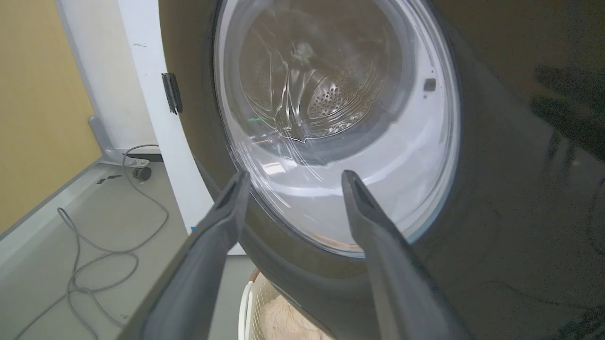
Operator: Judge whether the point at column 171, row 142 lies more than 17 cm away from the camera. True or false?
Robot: true
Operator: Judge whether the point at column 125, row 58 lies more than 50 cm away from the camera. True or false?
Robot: true
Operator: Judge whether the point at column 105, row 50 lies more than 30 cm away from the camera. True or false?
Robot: true
